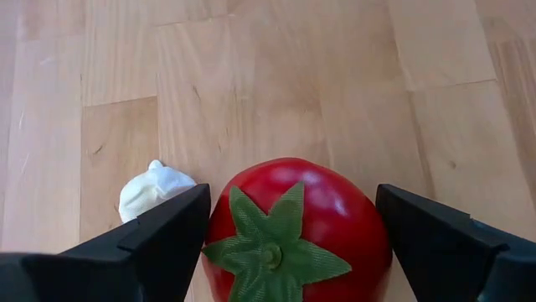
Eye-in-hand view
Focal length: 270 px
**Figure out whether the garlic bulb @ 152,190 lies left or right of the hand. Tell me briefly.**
The garlic bulb @ 152,190 lies to the gripper's left.

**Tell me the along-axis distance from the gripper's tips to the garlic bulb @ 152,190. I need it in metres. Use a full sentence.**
Along the gripper's pointing direction, the garlic bulb @ 152,190 lies ahead of the fingertips by 0.006 metres.

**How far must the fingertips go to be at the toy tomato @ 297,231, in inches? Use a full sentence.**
The separation between the fingertips and the toy tomato @ 297,231 measures 1.2 inches.

